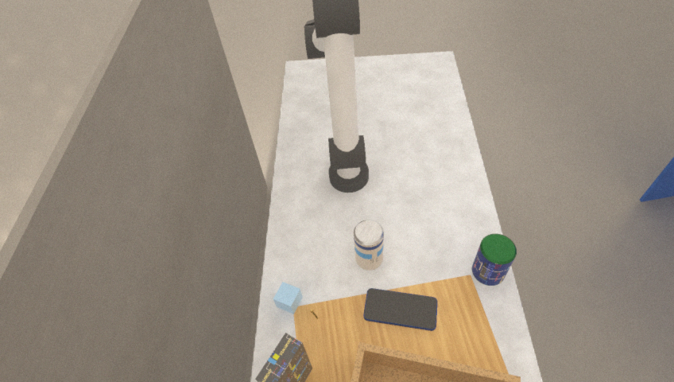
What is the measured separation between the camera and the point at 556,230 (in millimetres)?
1884

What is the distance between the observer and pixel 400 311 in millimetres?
958

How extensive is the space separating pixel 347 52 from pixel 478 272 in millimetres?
554

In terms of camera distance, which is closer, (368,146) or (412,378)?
(412,378)

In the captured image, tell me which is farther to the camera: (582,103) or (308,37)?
(582,103)

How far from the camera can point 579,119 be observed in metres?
2.27

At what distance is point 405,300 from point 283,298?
0.885 ft

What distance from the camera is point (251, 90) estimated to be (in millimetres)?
2593

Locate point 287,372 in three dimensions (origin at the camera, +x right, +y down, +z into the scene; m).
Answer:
(-0.087, 0.317, 0.768)

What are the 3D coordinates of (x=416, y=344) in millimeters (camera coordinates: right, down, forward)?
(166, 322, 920)

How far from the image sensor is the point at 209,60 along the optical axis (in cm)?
136.7

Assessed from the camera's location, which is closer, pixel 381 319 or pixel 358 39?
pixel 381 319

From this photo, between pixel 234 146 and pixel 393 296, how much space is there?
89.4cm

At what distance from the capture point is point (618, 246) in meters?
1.82

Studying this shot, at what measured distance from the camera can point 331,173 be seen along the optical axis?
1173 mm

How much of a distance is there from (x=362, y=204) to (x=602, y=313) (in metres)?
1.14

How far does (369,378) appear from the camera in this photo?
34.79 inches
